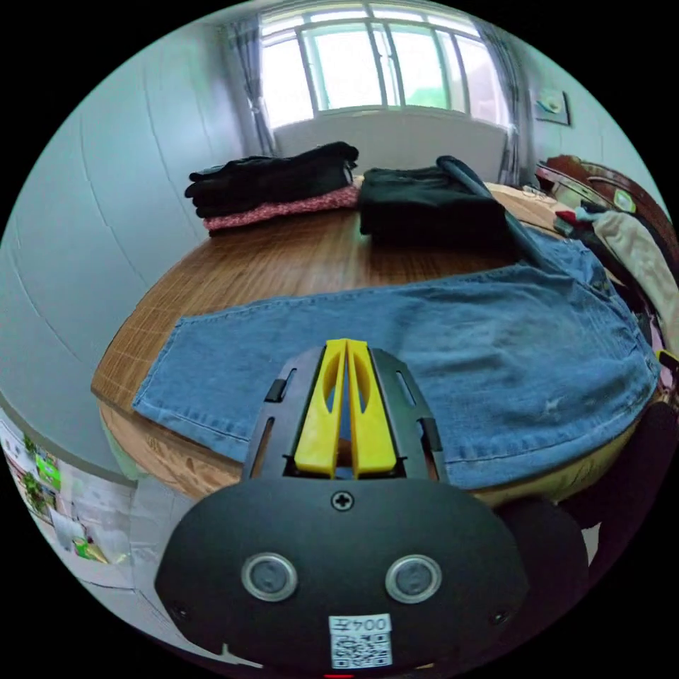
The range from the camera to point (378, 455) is 6.3 cm.
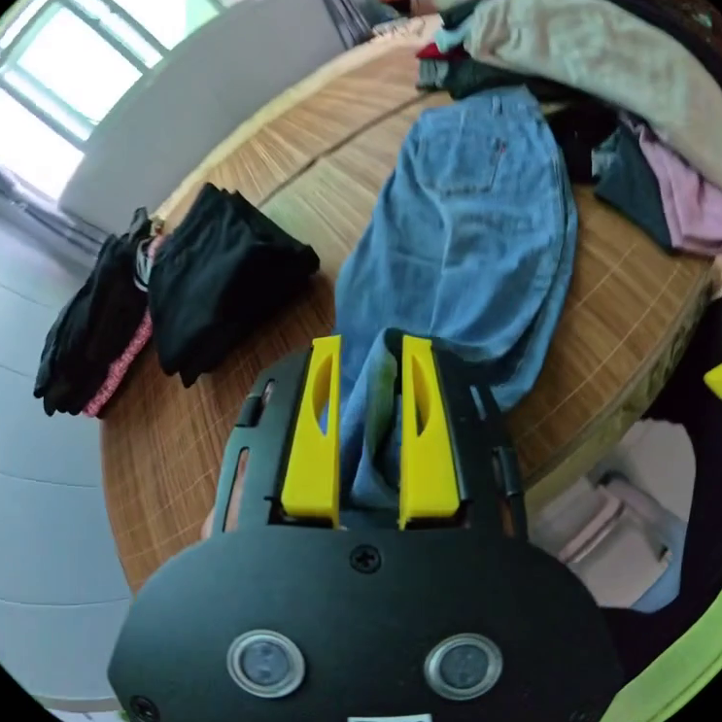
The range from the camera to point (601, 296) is 30.3 cm.
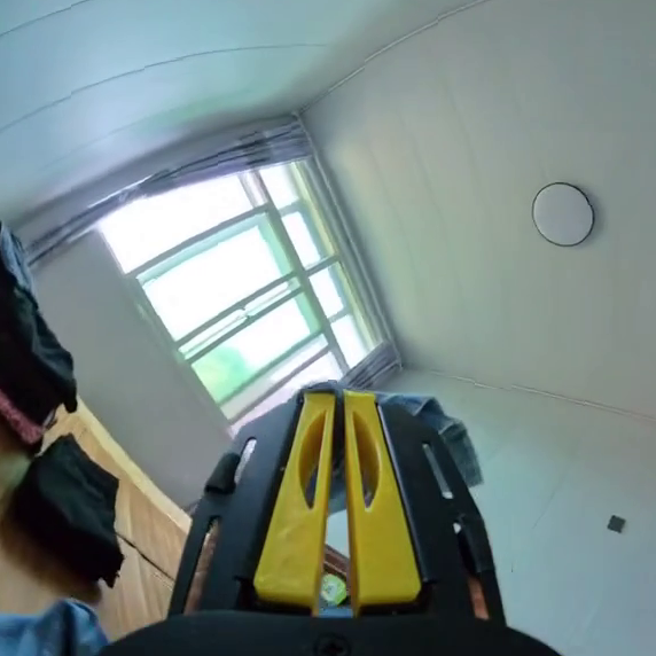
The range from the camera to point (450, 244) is 326.2 cm.
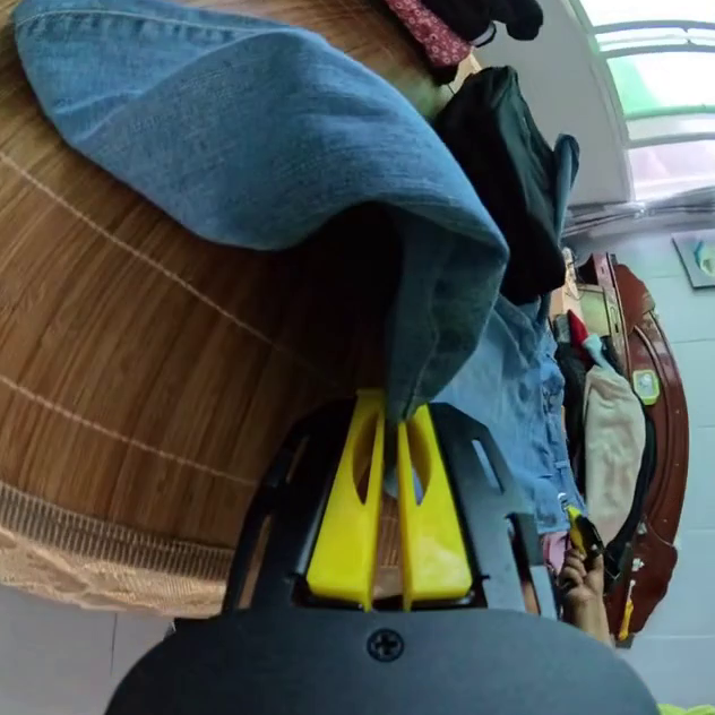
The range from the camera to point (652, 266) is 213.8 cm.
